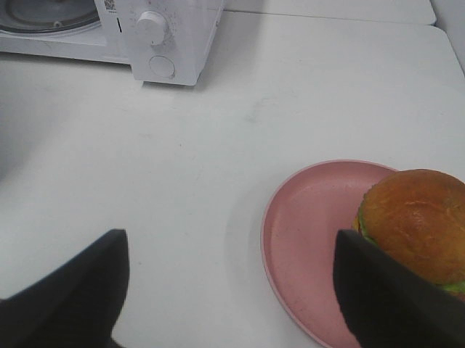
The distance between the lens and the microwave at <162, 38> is 45.2 centimeters.
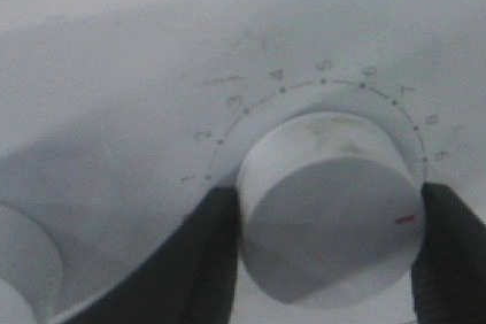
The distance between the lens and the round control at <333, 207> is 10.7 centimeters.
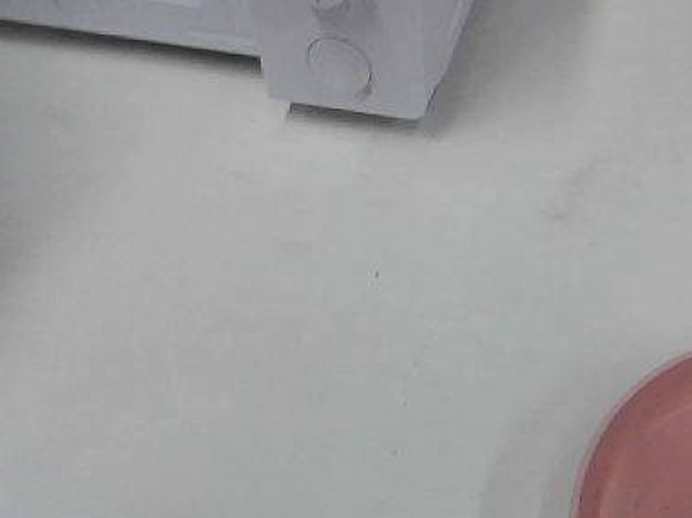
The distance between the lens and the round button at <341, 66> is 48.7 centimeters.
